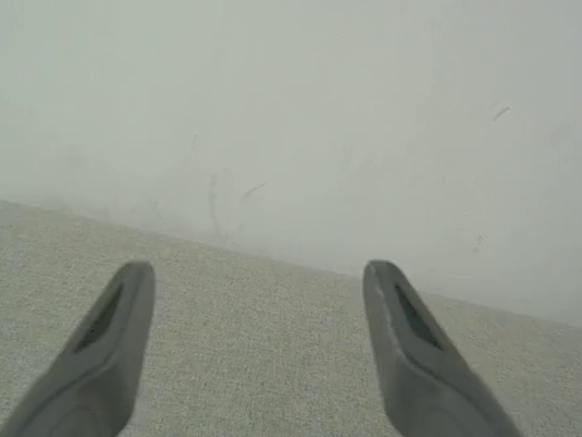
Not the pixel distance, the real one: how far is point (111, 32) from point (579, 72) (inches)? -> Roughly 15.6in
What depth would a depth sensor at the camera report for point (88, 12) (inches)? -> Roughly 17.8in
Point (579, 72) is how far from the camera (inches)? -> Roughly 17.5in
